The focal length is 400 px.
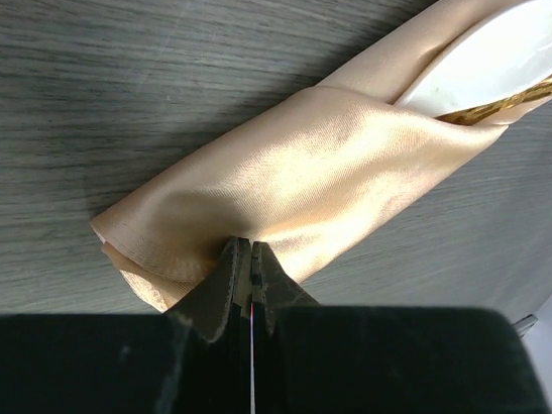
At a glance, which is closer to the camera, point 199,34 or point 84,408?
point 84,408

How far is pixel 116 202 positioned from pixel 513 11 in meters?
0.142

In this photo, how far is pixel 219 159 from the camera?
4.71 inches

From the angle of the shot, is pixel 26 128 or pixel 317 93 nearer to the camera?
pixel 26 128

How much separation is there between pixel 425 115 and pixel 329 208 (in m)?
0.049

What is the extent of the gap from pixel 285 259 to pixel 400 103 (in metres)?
0.073

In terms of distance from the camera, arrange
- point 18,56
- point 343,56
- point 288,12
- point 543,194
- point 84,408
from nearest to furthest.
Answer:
point 84,408, point 18,56, point 288,12, point 343,56, point 543,194

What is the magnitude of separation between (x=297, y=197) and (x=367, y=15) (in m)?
0.064

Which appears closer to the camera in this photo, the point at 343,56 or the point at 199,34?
the point at 199,34

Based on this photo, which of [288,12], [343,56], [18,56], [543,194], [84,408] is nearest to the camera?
[84,408]

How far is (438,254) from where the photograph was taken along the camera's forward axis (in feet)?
0.938

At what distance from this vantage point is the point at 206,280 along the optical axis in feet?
0.331

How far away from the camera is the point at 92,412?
0.029m

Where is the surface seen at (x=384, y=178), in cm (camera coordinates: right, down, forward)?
(4.3, -1.2, 16.0)

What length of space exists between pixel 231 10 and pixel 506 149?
0.209 metres

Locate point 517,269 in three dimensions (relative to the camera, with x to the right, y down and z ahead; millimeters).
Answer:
(262, 67, 440)

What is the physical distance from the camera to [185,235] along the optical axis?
12.8 cm

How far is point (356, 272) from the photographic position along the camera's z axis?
232 millimetres

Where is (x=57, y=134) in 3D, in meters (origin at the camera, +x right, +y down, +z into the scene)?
(-0.055, -0.018, 0.096)

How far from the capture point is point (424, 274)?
11.57 inches

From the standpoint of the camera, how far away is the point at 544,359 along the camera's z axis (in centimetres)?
75.2

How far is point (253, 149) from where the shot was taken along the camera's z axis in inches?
4.82

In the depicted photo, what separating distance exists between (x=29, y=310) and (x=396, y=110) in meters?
0.138
